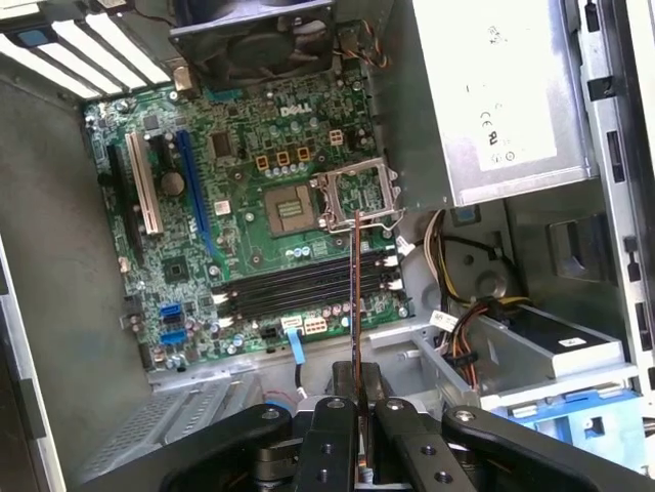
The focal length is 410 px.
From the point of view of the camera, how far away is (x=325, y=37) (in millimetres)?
250

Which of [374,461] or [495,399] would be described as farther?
[495,399]

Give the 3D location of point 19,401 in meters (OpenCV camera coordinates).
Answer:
(-0.159, 0.078, 0.207)

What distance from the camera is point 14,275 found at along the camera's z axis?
24.0cm

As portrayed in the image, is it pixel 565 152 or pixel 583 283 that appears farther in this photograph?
pixel 583 283

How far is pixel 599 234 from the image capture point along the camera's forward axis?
22.1 cm

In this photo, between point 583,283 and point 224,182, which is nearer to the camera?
point 583,283

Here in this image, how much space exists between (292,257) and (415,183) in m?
0.129

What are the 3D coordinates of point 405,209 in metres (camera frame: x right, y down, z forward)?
(0.063, -0.033, 0.331)

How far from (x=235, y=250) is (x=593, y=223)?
10.47 inches

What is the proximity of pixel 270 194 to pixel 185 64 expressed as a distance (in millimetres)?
122

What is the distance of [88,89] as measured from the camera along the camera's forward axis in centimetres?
32.8

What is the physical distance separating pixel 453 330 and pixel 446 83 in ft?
0.647

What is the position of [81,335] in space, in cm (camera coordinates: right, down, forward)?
(-17.8, 6.1, 28.9)

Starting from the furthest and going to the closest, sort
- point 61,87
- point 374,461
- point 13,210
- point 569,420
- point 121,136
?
point 121,136
point 61,87
point 13,210
point 569,420
point 374,461

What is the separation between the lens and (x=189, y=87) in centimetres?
32.6

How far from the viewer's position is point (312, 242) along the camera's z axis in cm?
35.9

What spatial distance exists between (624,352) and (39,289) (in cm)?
35.5

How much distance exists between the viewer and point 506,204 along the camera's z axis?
373 millimetres

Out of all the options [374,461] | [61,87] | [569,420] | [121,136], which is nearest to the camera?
[374,461]

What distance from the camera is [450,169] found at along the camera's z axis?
0.218 meters

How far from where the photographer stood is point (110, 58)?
28.6cm

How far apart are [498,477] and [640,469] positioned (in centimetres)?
18.9
